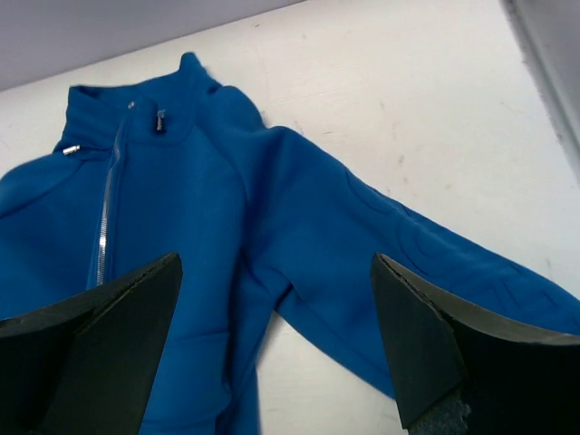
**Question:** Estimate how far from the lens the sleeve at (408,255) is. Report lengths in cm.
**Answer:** 34.6 centimeters

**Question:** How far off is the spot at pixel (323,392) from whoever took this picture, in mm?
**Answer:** 354 millimeters

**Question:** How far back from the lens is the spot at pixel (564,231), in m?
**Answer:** 0.348 meters

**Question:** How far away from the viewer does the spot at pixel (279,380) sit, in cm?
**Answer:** 36.9 centimeters

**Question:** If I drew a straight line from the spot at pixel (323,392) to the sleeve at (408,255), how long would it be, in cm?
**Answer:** 16.1 centimeters

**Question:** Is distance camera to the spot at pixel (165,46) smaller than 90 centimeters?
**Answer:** Yep

